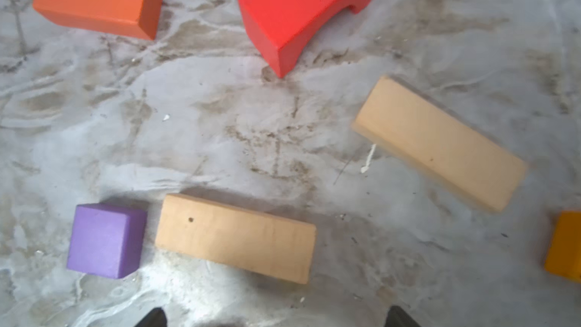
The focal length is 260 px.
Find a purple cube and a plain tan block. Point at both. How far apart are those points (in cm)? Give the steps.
Purple cube: pixel (108, 228), depth ~ 12.4 cm
Plain tan block: pixel (400, 120), depth ~ 11.7 cm
Gap across the image ~ 14.6 cm
Depth gap = 12.4 - 11.7 = 0.7 cm
Distance = sqrt(gap across the image**2 + depth gap**2) = sqrt(14.6**2 + 0.7**2) = 14.6 cm
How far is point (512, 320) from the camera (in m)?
0.124
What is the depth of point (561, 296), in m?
0.123
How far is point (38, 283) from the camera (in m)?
0.142
